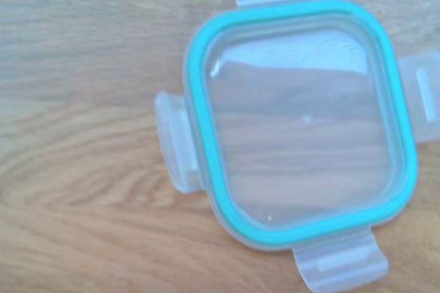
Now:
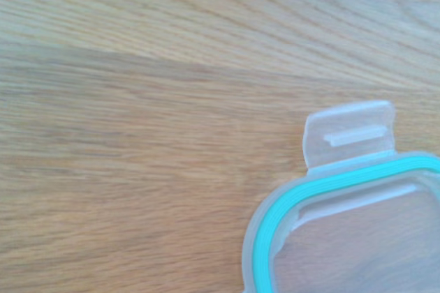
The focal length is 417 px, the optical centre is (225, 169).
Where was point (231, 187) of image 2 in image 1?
[175, 18]
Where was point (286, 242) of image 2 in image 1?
[222, 65]
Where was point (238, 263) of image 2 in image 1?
[181, 76]
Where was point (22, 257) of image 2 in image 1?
[18, 51]
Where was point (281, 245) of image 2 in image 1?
[217, 66]
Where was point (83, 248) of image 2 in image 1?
[60, 50]
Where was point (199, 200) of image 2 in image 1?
[149, 25]
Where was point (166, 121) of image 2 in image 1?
out of view
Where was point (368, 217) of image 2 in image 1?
[294, 53]
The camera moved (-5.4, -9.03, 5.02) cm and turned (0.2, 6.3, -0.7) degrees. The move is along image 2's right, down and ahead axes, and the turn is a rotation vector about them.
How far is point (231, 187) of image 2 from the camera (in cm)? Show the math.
Same point in image 1: (175, 18)
Lens distortion: small
Corrected for the turn = (175, 18) rotated by (-0.2, -6.3, 0.7) degrees = (130, 16)
Shift in y = 16 - 187 = -171 px
Pixels from centre = 16 - 169 = -153 px
Depth = (focal length · move down - pixels from centre · move ahead) / shift = (417 · (-9.03) - (-153) · 5.02) / (-171) = (-3765.51 - (-768.06)) / (-171) = -2997.45 / (-171) = 17.5 cm
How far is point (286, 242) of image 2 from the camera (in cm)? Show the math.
Same point in image 1: (222, 65)
Lens distortion: small
Corrected for the turn = (222, 65) rotated by (-0.2, -6.3, 0.7) degrees = (177, 66)
Shift in y = 66 - 242 = -176 px
Pixels from centre = 66 - 169 = -103 px
Depth = (focal length · move down - pixels from centre · move ahead) / shift = (417 · (-9.03) - (-103) · 5.02) / (-176) = (-3765.51 - (-517.06)) / (-176) = -3248.45 / (-176) = 18.5 cm
